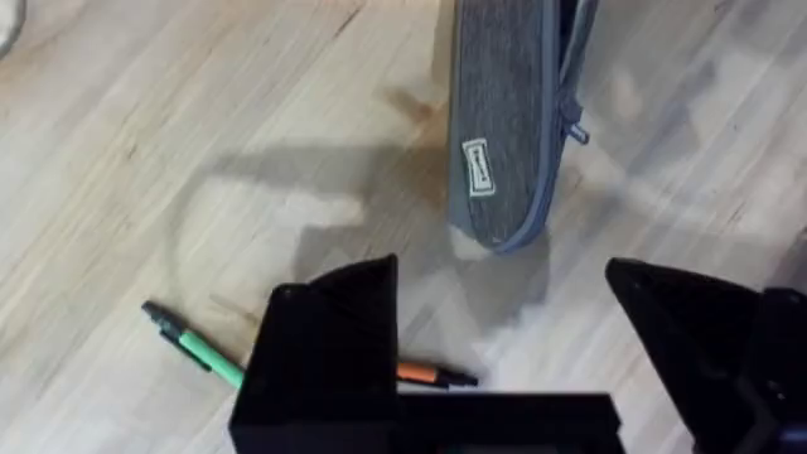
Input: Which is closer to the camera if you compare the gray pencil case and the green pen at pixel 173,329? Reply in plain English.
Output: Out of the gray pencil case and the green pen at pixel 173,329, closest to the camera is the gray pencil case.
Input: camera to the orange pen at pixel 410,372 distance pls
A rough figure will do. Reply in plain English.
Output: The distance from the camera to the orange pen at pixel 410,372 is 13 inches.
